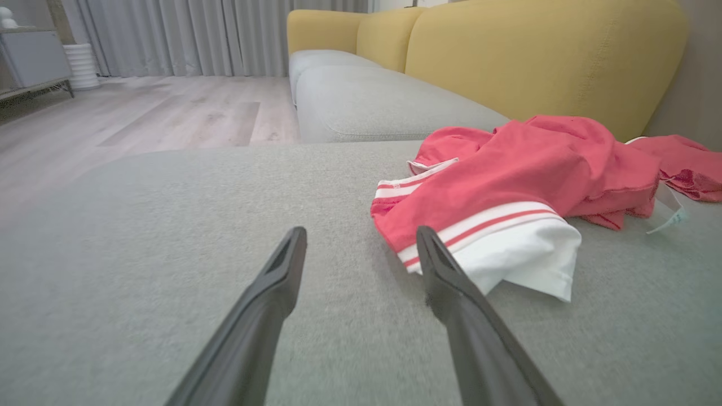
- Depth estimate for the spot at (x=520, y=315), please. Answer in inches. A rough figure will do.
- 7 inches.
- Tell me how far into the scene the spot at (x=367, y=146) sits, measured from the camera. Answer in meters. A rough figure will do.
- 0.41 meters.
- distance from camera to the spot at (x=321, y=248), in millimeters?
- 215 millimeters.
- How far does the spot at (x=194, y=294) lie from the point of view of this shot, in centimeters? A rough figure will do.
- 18 centimeters.
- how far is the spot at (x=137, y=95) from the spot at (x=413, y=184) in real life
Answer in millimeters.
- 2954 millimeters.
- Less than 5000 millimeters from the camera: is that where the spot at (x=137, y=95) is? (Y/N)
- Y.
